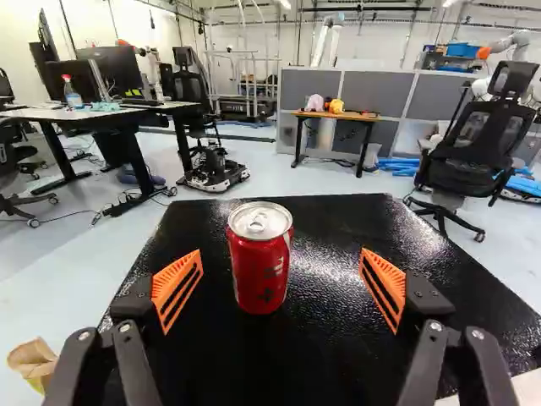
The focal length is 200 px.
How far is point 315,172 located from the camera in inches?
106.22

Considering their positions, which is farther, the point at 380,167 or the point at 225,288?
the point at 380,167

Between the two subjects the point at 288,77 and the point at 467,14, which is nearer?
the point at 288,77

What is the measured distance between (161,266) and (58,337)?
1172 millimetres

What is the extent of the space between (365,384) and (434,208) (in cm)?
199.0

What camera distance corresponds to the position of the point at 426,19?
547.0 centimetres

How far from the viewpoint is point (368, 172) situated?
277.6cm

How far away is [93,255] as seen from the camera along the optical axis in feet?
4.322

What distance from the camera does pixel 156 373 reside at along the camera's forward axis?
0.540 feet

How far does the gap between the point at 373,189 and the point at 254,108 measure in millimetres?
4044

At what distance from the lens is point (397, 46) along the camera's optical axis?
19.091 feet

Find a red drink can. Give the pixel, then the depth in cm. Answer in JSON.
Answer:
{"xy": [259, 269], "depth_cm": 17.5}

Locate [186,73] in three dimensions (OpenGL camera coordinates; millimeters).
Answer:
(-966, 1450, -2093)

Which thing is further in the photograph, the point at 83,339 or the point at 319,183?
the point at 319,183

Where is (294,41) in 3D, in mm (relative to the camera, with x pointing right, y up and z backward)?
(474, 5086, -5986)

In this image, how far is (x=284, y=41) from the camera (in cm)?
602.6

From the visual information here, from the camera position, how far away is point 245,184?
2308 millimetres

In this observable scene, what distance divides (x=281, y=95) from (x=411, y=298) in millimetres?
3169
